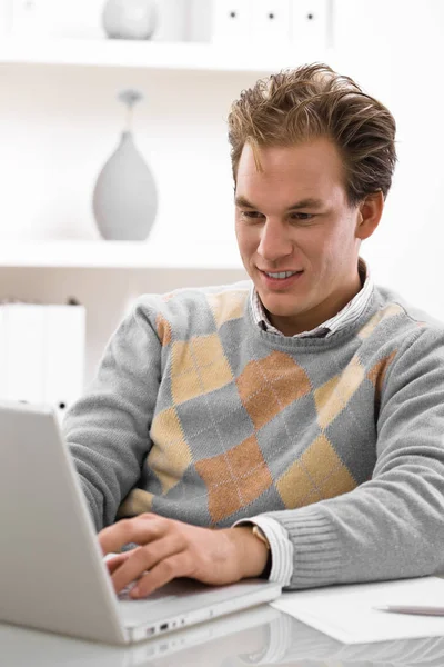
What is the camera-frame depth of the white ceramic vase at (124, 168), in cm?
261.1
